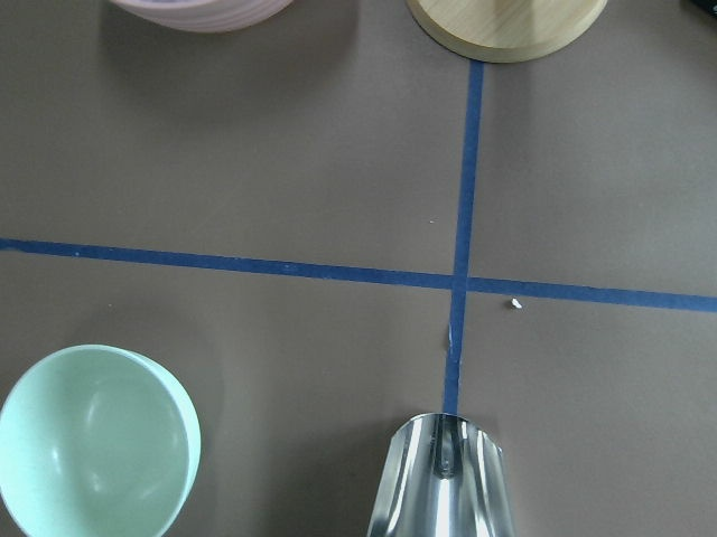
Q1. Camera-to-point 508,489 range in centimetres?
A1. ~34.9 cm

Q2. What's the as-the-crow-flies distance from point 240,248 to point 397,92 in centimetres?
A2. ~16.1 cm

Q3. Now find how far point 508,489 is from point 182,76. Report lengths in centimetres.
A3. ~38.1 cm

Q4. Let me know the depth of point 504,474. Report lengths in centimetres.
A4. ~34.4 cm

Q5. Could you tell me how far apart point 226,246 and point 625,267 really are in centimetres?
A5. ~27.9 cm

Q6. quick q: point 397,92 under 52 cm from the cam? (yes/no)
A6. Yes

Q7. How far into the scene is point 182,76, counting from the camera in centimetres?
A7. ~39.5 cm

